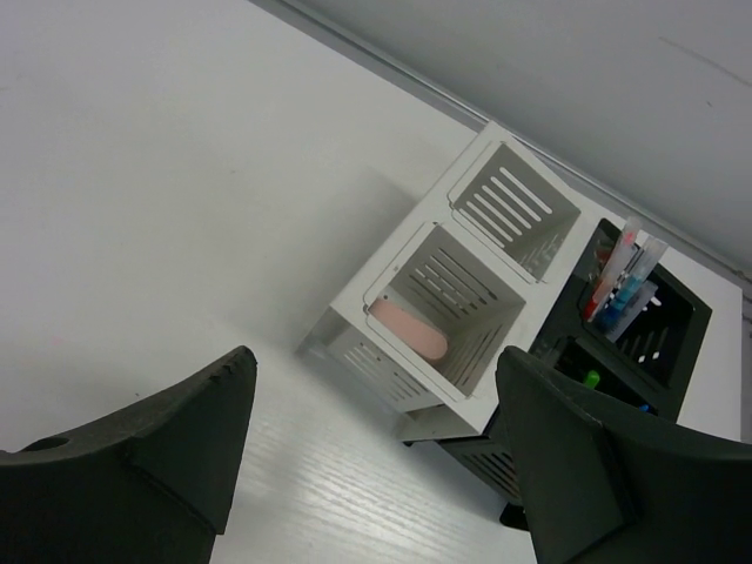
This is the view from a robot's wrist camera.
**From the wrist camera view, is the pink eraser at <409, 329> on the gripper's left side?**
no

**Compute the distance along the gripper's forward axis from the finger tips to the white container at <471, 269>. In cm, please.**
11.9 cm

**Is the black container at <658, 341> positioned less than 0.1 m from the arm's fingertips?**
no

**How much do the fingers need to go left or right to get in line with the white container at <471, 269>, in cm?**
6.0 cm to the right

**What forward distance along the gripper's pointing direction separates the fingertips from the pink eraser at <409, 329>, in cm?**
11.2 cm

